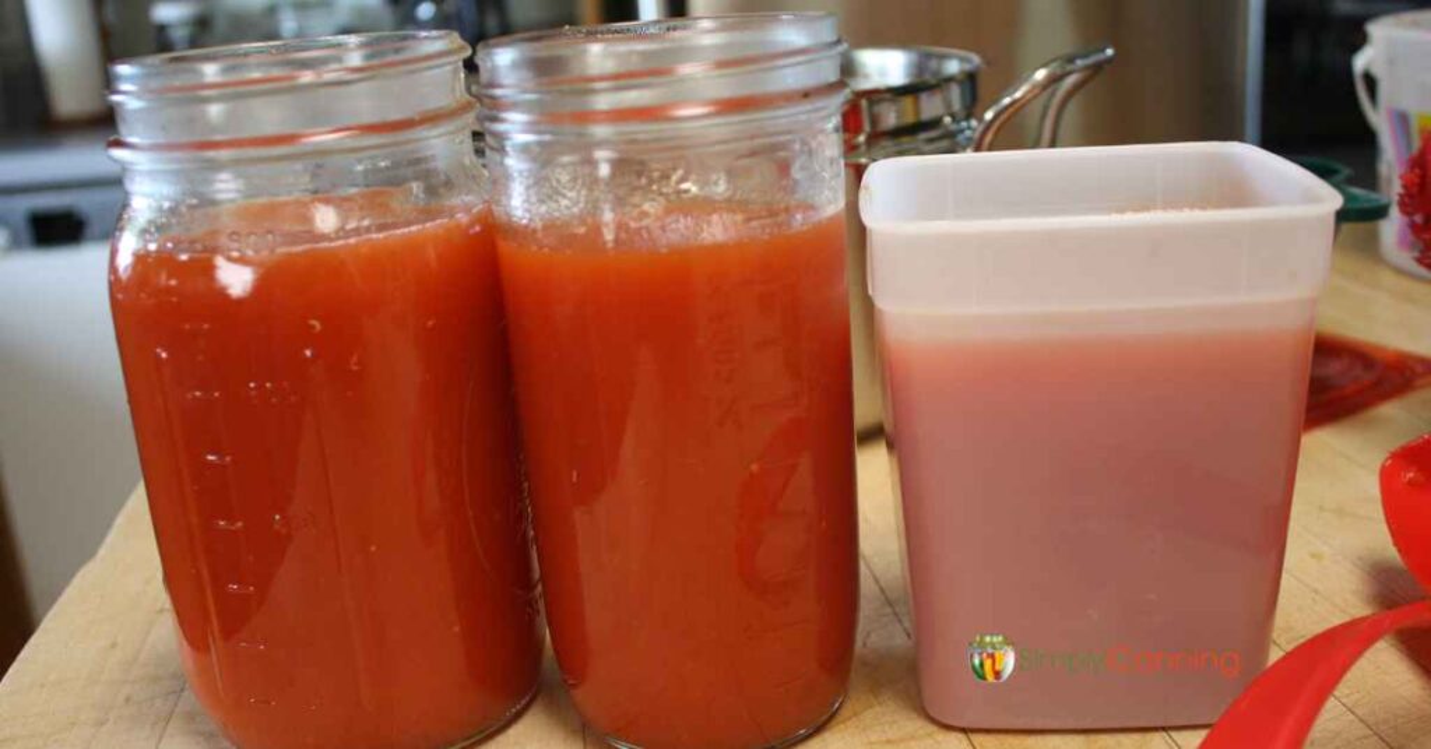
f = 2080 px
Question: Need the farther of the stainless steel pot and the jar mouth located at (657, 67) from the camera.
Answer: the stainless steel pot

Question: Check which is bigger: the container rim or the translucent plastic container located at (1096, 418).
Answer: the translucent plastic container

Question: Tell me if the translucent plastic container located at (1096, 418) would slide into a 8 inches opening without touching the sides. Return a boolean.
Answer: true

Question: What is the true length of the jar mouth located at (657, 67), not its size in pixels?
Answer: 3.4 inches

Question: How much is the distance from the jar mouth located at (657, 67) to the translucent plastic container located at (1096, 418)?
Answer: 5.3 inches

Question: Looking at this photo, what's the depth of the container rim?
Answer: 19.0 inches

